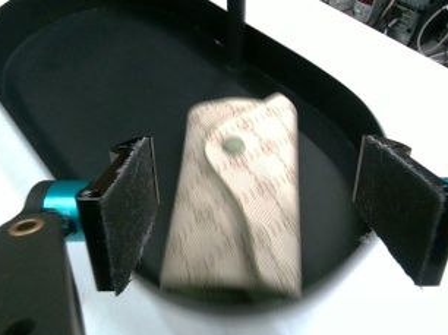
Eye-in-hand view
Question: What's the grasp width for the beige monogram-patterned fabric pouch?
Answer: About 2.2 inches, judging by the image.

